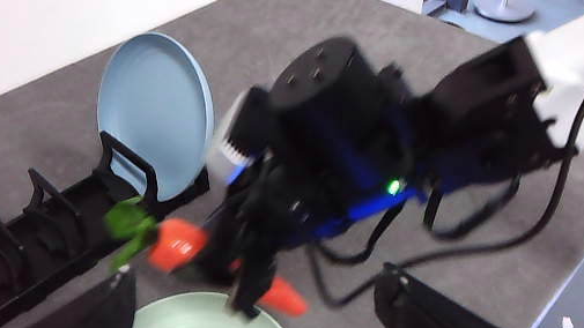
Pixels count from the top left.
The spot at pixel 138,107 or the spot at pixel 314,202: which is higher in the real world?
The spot at pixel 314,202
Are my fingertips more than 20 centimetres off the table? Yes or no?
Yes
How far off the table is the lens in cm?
47.9 centimetres
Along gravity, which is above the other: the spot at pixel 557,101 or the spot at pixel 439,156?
The spot at pixel 557,101
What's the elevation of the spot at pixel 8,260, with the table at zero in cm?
3.2 centimetres
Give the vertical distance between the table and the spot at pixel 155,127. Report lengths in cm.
7.9 centimetres
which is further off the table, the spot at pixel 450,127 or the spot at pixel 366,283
The spot at pixel 450,127
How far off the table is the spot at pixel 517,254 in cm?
0.0 centimetres
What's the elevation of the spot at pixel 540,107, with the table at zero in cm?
29.3 centimetres
